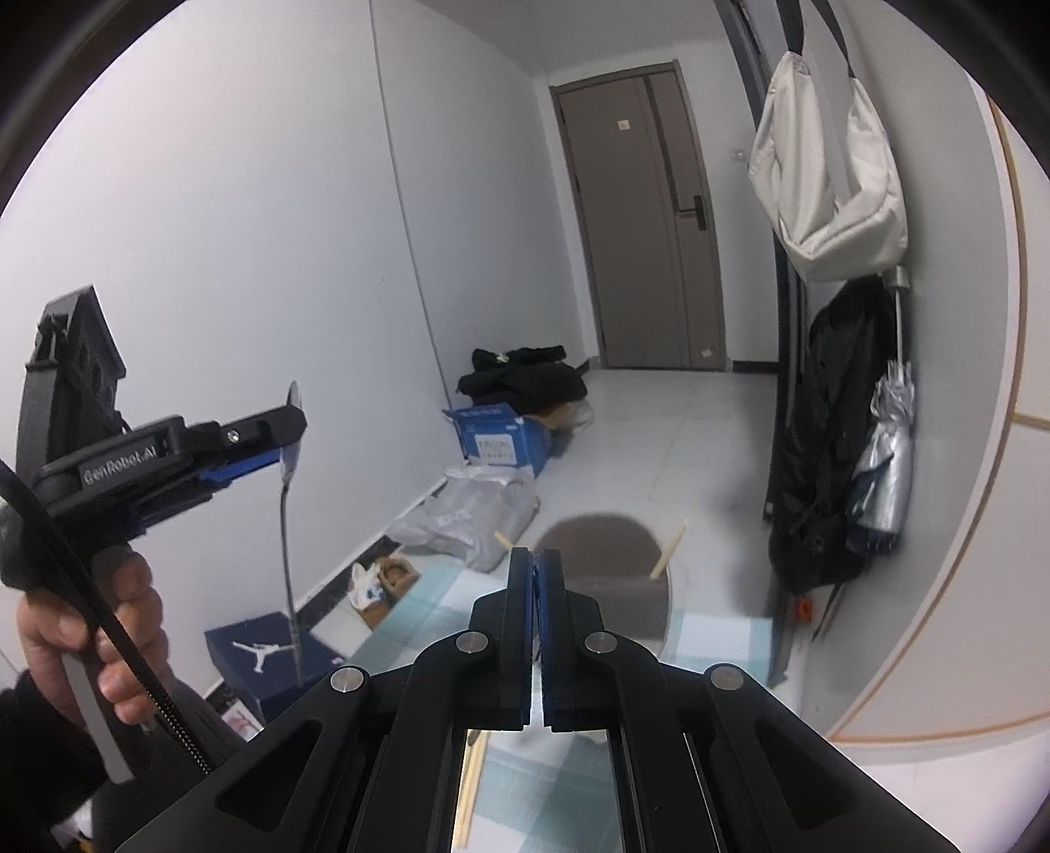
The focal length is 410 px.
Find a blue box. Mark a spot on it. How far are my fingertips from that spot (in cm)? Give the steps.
Where the fingertips would meet: at (540, 566), depth ≈ 12.9 cm
Blue box: at (493, 434), depth ≈ 149.9 cm
Forward = object depth - fingertip depth = 149.9 - 12.9 = 137.0 cm
Right of the fingertips ≈ -16.2 cm
Down from the fingertips ≈ -11.6 cm
Total distance = √(forward² + right² + down²) = √(137.0² + (-16.2)² + (-11.6)²) = 138.4 cm
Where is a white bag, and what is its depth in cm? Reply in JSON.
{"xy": [833, 241], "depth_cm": 29.1}
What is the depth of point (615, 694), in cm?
6.7
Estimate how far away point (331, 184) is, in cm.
90.9
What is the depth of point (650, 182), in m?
1.943
